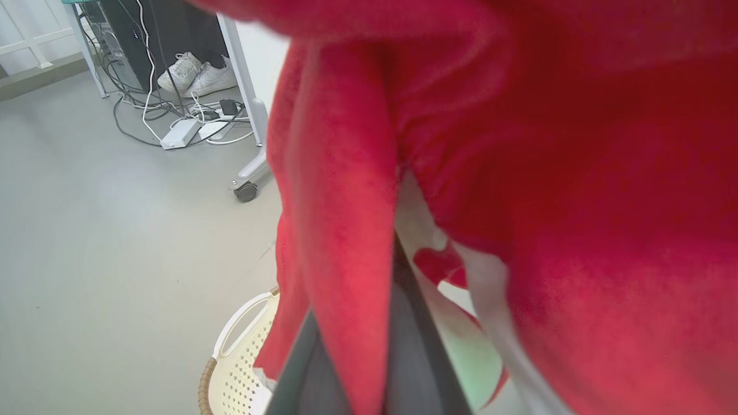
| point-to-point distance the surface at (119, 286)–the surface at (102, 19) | 1.30 metres |
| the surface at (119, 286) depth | 0.68 metres |
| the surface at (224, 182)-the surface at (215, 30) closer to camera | the surface at (224, 182) |
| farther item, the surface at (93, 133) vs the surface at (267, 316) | the surface at (93, 133) |
